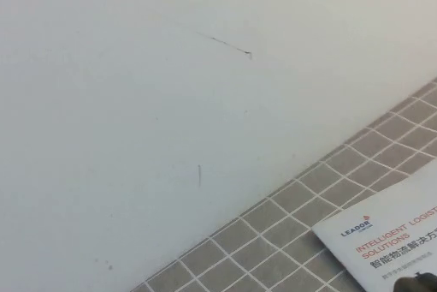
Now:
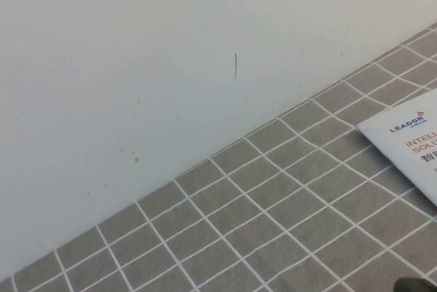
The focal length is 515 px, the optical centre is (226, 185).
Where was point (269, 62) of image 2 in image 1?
[231, 169]
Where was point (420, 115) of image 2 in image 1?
[366, 219]
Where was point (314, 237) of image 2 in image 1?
out of view
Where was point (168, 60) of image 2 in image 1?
[139, 178]
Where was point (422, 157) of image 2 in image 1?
[371, 263]
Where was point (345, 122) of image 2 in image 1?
[301, 223]
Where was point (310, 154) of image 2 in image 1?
[271, 256]
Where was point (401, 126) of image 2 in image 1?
[350, 230]
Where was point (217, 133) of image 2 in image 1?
[185, 235]
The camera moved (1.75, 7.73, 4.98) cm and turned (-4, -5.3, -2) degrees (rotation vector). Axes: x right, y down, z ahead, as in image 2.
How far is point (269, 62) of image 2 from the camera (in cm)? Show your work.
Match in image 1: (231, 169)
Lens distortion: small
With the camera's turn undone = (231, 169) rotated by (4, 5.3, 2) degrees = (280, 134)
Shift in y = 134 - 62 = 72 px
Pixels from centre = 134 - 185 = -51 px
Depth = (focal length * move down - pixels from centre * move ahead) / shift = (515 * 7.73 - (-51) * 4.98) / 72 = (3980.95 - (-253.98)) / 72 = 4234.93 / 72 = 58.8 cm
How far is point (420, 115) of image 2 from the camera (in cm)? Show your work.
Match in image 1: (366, 219)
Lens distortion: small
With the camera's turn undone = (366, 219) rotated by (4, 5.3, 2) degrees = (418, 189)
Shift in y = 189 - 115 = 74 px
Pixels from centre = 189 - 185 = 4 px
Depth = (focal length * move down - pixels from centre * move ahead) / shift = (515 * 7.73 - 4 * 4.98) / 74 = (3980.95 - 19.92) / 74 = 3961.03 / 74 = 53.5 cm
